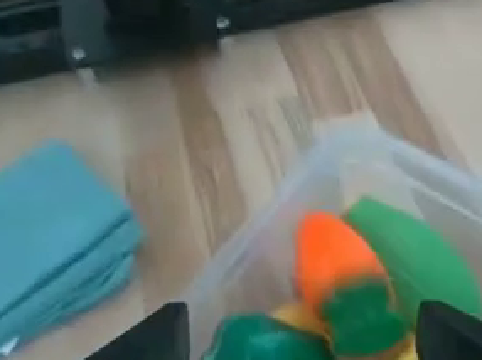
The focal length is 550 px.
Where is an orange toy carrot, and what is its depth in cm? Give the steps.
Location: (339, 261)
Endpoints: (296, 272), (362, 239)
Size in pixels = √((362 - 296)² + (272 - 239)²) = 74 px
True size ≈ 3.4 cm
Distance from the camera = focal length · true size / size in pixels = 550 · 3.4 / 74 = 25.3 cm
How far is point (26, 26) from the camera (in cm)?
43.2
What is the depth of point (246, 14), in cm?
42.0
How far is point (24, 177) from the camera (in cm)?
35.0
